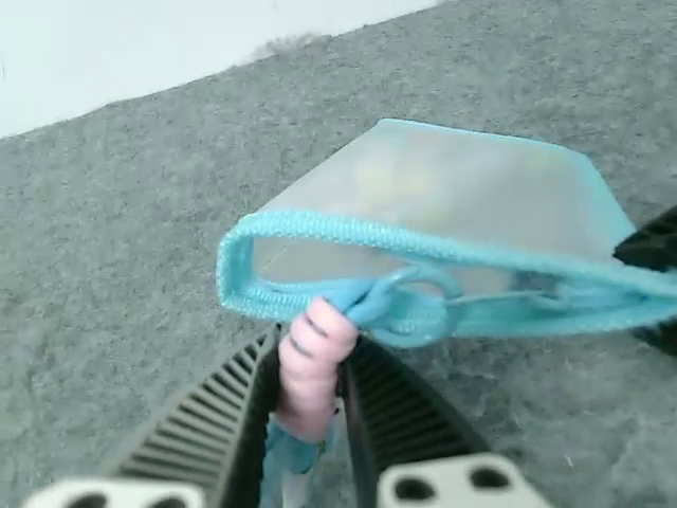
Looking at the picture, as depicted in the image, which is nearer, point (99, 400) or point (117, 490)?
point (117, 490)

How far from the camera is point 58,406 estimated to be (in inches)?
9.45

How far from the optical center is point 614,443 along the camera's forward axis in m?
0.183

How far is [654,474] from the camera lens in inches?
6.86

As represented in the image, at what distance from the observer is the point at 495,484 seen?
0.236 feet

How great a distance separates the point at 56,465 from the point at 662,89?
0.382 metres

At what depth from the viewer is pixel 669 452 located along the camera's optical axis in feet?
0.581

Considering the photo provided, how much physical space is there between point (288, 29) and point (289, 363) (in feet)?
1.290

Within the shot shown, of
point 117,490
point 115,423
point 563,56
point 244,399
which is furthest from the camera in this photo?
point 563,56

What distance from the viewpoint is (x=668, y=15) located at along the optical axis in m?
0.318

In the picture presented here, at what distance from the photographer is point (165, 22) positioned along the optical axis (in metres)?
0.403

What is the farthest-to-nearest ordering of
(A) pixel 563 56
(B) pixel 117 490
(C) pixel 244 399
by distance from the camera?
1. (A) pixel 563 56
2. (C) pixel 244 399
3. (B) pixel 117 490

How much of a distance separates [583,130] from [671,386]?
15.4cm

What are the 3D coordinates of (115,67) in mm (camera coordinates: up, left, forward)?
(165, 192, 417)

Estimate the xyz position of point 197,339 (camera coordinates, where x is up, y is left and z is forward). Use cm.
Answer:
(-4.2, 7.2, 24.6)

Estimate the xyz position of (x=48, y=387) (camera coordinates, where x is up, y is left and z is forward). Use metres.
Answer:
(-0.067, 0.149, 0.247)

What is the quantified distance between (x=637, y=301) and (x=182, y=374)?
197 millimetres

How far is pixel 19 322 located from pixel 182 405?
0.239 meters

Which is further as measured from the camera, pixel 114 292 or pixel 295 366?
pixel 114 292

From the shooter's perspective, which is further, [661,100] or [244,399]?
[661,100]

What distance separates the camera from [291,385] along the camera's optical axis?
11.2 cm

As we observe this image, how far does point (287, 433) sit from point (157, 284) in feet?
0.594

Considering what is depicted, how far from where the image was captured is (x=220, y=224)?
29.2 cm
